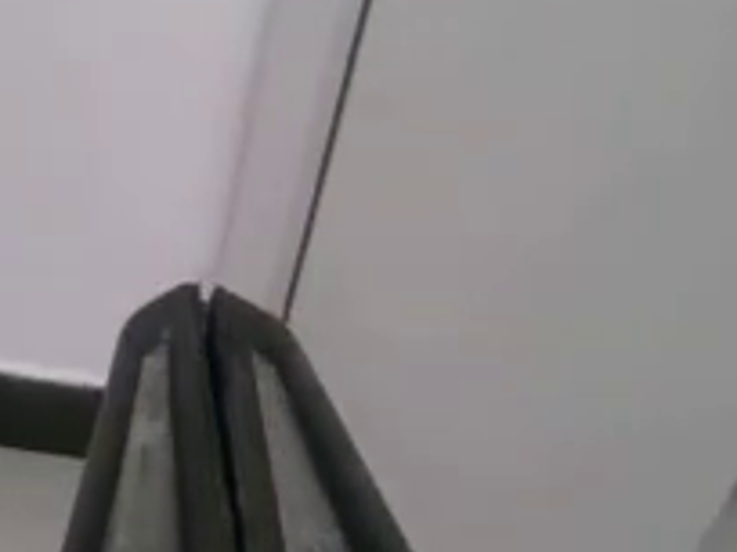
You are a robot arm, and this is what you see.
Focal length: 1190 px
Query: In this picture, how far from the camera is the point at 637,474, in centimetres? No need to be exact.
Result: roughly 69 cm
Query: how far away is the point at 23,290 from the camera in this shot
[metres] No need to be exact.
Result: roughly 0.91 m
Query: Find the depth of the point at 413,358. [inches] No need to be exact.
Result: roughly 25 in
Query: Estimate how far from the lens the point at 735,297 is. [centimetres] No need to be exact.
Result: roughly 63 cm
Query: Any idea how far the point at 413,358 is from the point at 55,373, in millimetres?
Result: roughly 426 mm
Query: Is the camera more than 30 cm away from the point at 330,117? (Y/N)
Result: Y
